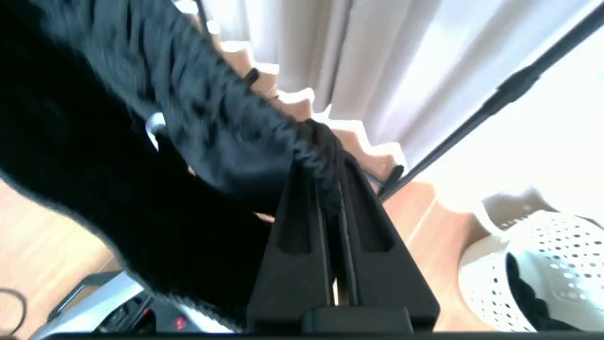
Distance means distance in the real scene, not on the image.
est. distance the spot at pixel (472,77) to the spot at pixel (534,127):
20 cm
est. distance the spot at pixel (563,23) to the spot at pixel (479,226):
89 cm
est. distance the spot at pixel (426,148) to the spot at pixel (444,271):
48 cm
